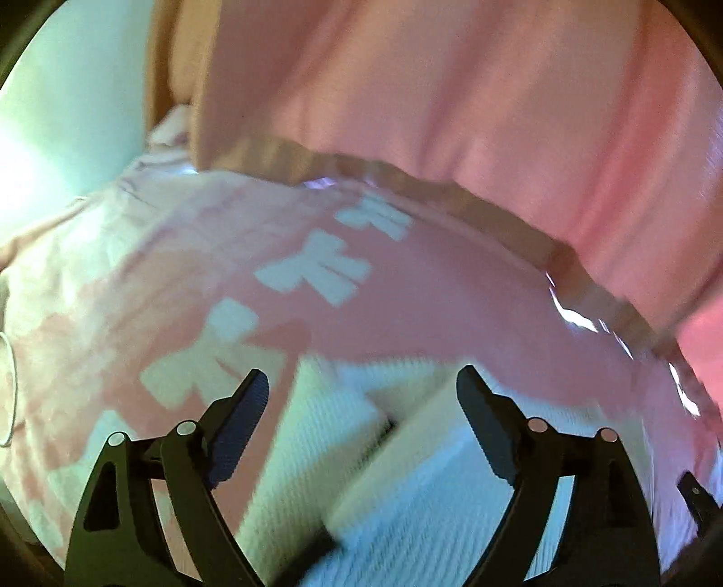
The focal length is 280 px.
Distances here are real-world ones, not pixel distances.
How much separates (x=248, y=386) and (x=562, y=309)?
423 mm

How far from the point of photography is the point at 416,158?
33.5cm

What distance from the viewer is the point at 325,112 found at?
0.993 ft

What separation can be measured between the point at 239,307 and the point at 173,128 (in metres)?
0.35

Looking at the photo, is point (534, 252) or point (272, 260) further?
point (534, 252)

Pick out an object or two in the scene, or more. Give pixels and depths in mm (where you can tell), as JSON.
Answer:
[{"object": "pink bedspread", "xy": [406, 289], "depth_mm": 281}, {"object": "small white knit sweater", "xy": [406, 473]}, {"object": "pale wall", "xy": [68, 113]}]

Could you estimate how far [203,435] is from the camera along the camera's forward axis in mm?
68

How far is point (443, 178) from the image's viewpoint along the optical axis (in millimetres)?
350

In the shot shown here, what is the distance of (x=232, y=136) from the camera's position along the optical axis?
0.32 metres

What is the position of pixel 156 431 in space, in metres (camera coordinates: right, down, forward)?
(-0.138, 0.089, 0.134)

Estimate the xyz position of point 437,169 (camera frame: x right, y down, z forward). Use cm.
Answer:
(10.6, -17.9, 34.2)

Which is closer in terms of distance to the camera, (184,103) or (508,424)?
(508,424)

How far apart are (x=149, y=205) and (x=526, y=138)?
0.51 meters

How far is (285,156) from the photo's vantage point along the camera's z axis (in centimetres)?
35.0

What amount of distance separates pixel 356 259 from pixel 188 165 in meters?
0.33

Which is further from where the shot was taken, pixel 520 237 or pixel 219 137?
pixel 520 237

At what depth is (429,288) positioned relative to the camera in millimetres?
289

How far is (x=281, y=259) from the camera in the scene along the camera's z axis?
26.7 cm
